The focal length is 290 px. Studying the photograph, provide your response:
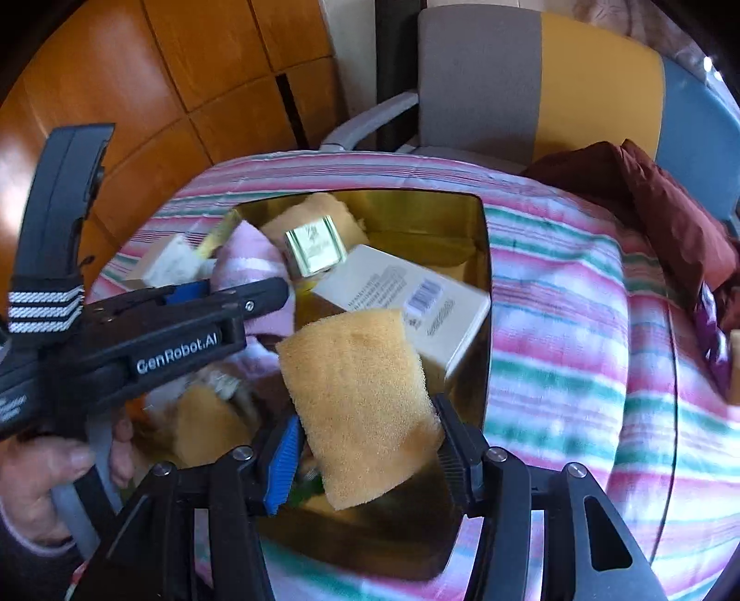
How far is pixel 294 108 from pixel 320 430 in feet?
3.47

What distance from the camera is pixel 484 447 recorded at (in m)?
0.08

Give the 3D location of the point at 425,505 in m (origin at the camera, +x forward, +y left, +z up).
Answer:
(0.135, -0.032, -0.107)

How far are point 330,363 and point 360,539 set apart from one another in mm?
114

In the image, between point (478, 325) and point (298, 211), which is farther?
point (298, 211)

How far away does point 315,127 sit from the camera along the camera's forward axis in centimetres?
88.6

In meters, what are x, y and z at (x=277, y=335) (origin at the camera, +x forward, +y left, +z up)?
(0.152, 0.051, -0.009)

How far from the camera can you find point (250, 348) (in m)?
0.14

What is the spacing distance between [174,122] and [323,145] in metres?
0.44

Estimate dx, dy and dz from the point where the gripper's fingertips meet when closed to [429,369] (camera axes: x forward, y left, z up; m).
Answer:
(0.003, -0.028, 0.013)

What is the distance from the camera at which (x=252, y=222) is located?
11.27 inches

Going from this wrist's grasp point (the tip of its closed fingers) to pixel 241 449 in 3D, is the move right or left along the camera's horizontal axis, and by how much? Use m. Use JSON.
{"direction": "left", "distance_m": 0.041}

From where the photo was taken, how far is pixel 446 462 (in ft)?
0.29

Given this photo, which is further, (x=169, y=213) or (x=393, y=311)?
(x=169, y=213)

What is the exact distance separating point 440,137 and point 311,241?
767 mm

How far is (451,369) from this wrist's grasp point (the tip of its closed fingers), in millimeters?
40

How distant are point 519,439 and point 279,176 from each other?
1.495ft

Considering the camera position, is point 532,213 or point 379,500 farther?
point 532,213

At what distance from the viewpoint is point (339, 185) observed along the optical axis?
33.6 cm

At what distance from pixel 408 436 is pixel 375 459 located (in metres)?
0.01

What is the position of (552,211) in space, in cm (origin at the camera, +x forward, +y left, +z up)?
(24.6, -20.1, 11.9)

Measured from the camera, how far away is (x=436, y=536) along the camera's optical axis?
0.12 metres

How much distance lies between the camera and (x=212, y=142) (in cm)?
59.9

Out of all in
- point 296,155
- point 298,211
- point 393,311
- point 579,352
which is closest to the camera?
point 393,311

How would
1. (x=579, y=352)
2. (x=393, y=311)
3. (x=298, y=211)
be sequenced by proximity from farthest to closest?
1. (x=298, y=211)
2. (x=579, y=352)
3. (x=393, y=311)

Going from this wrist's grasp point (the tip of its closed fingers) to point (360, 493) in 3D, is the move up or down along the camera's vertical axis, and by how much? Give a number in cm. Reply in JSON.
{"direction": "down", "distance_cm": 2.8}

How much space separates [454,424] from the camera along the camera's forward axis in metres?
0.09
